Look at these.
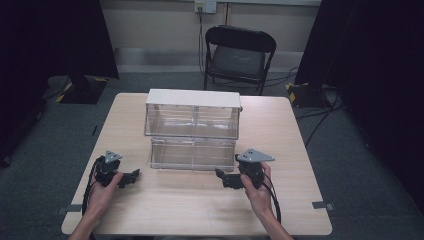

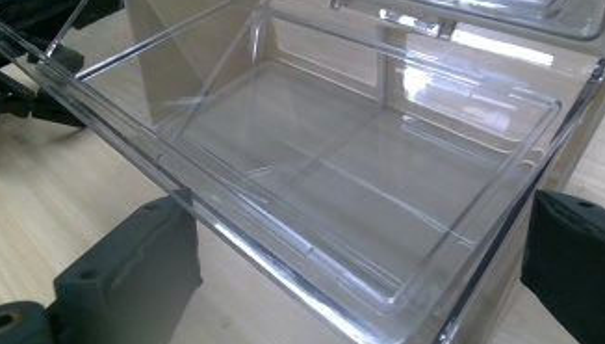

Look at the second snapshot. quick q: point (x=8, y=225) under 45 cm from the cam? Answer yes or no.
yes
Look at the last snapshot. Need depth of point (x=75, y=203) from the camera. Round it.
The camera is 28 cm from point (x=75, y=203).
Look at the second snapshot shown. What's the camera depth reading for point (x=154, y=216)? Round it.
The depth is 8 cm.
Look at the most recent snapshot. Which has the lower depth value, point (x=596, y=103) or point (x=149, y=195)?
Going with point (x=596, y=103).
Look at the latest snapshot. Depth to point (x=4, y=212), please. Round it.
It's about 28 cm away.
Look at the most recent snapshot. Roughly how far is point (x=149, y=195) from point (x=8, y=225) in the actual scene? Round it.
They're about 9 cm apart.
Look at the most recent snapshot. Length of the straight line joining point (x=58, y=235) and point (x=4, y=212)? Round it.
My estimate is 6 cm.
